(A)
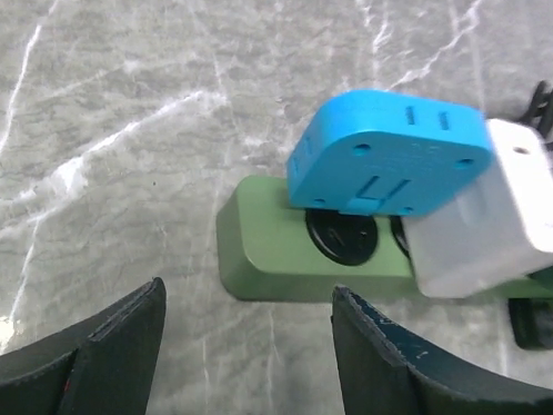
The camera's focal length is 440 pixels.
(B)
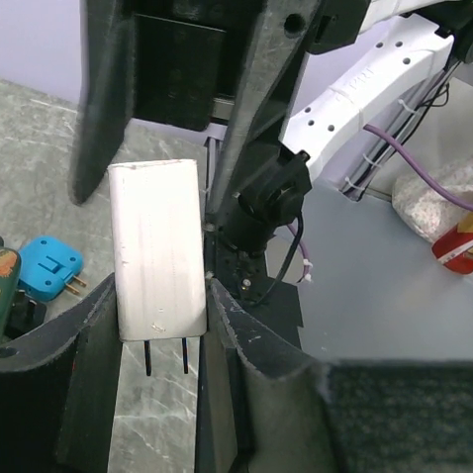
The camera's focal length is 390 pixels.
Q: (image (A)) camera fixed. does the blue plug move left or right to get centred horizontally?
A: Left.
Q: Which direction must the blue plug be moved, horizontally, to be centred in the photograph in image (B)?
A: Right.
